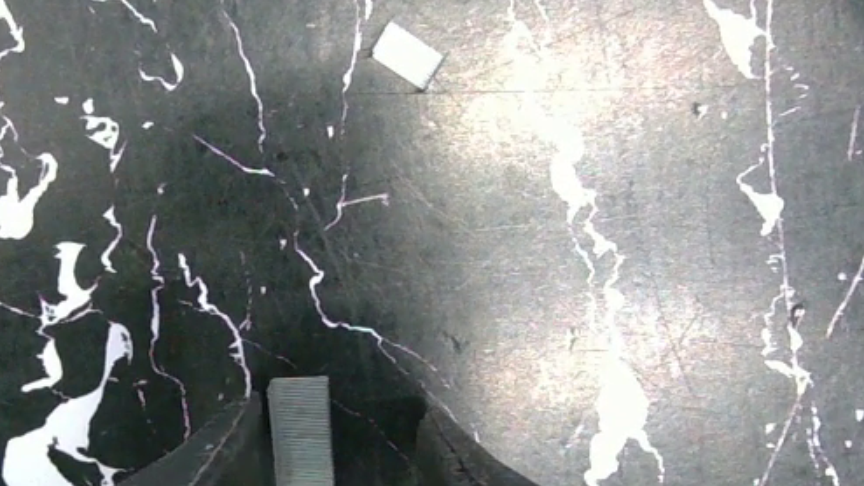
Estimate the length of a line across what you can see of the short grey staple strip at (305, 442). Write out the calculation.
Actual span ≈ 1.3 cm
Edges: (273, 445), (330, 441)
Span in pixels = √((330 − 273)² + (445 − 441)²) = 57 px
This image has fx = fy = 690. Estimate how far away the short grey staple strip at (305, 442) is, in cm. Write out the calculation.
Depth = focal length × actual span / span in pixels = 690 × 1.3 / 57 = 15.7 cm
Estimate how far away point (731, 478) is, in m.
0.154
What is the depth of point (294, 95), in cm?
13.5
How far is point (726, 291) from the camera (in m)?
0.143
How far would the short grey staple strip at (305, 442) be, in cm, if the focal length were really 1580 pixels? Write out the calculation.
Depth = focal length × actual span / span in pixels = 1580 × 1.3 / 57 = 36.0 cm
